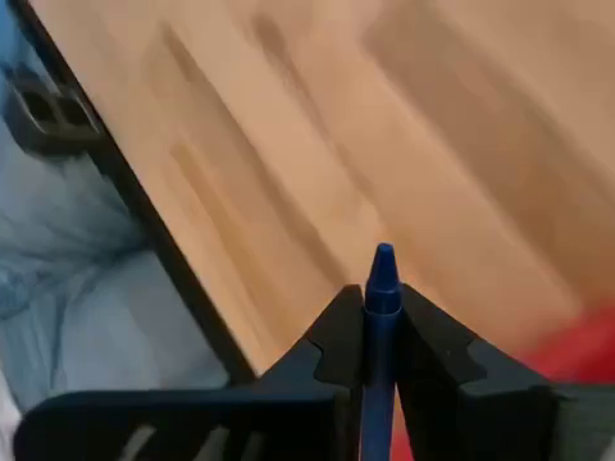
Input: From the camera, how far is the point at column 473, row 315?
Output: 8 in
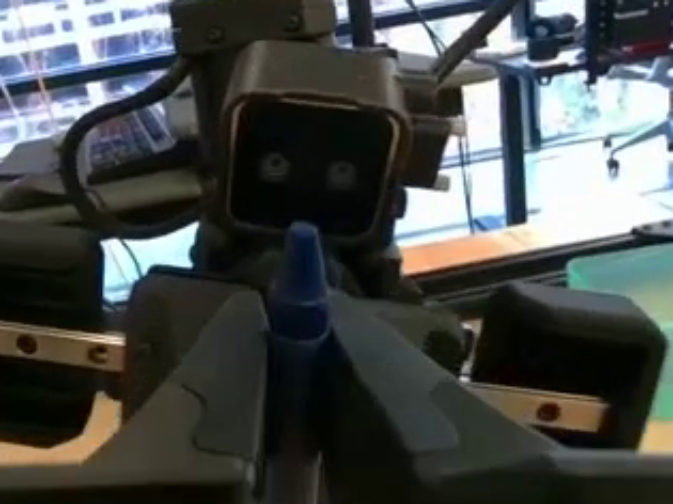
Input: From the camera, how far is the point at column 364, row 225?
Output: 7 in
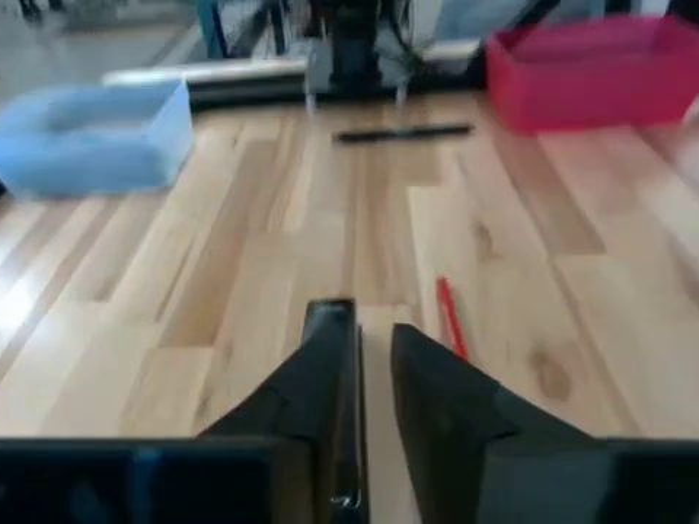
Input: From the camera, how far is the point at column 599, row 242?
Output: 14 in
